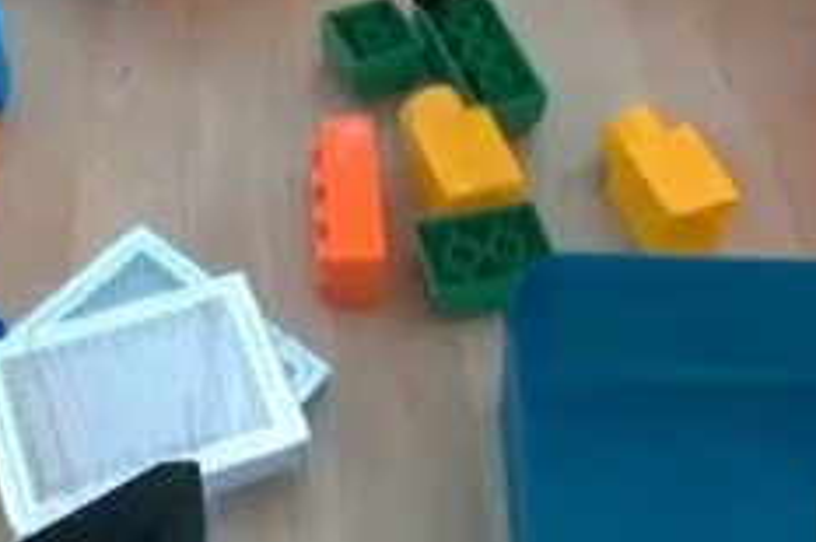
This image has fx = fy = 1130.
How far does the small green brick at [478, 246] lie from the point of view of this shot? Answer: ~41.2 cm
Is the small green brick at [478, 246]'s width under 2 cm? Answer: nope
